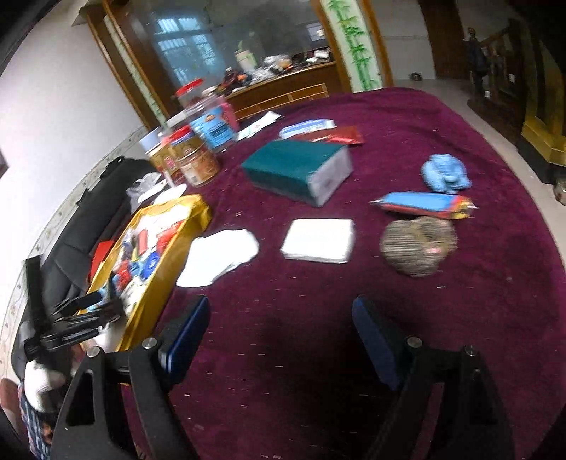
[request] For a narrow frame that holds only half the photo, left or right, which half should go in so the wiry scouring ball is included?
1. left
2. right
[reply] 2.
[request] Suppose a hand passes sideways just in front of the lens, blocking the wiry scouring ball earlier than the white tissue pack. From which side, left or right, did it enter?
1. right
2. left
[reply] 1.
[request] Laying a cloth over one half of the frame, right or left, which half leaves the part of the blue cloth at pixel (445, 173) covered?
1. left
2. right
[reply] 2.
[request] Would it be accurate to say the wiry scouring ball is farther from the camera than the white tissue pack?
1. no
2. yes
[reply] 1.
